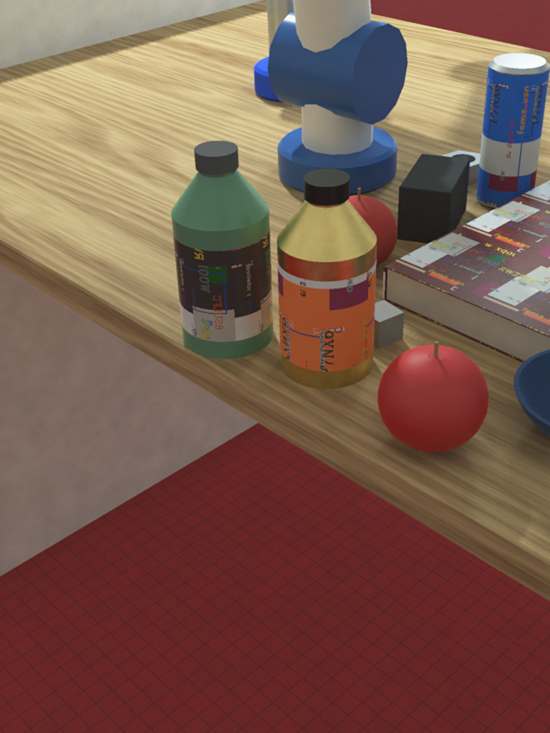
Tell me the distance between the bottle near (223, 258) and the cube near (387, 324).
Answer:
about 13.4 cm
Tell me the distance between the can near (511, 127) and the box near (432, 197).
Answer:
about 10.5 cm
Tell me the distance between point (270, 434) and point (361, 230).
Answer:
about 140.8 cm
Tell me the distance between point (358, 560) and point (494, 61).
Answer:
about 105.3 cm
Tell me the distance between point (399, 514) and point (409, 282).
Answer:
about 111.6 cm
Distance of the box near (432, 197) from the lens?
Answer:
about 84.1 cm
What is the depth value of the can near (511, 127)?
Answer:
about 87.0 cm
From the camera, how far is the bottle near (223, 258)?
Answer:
about 67.5 cm
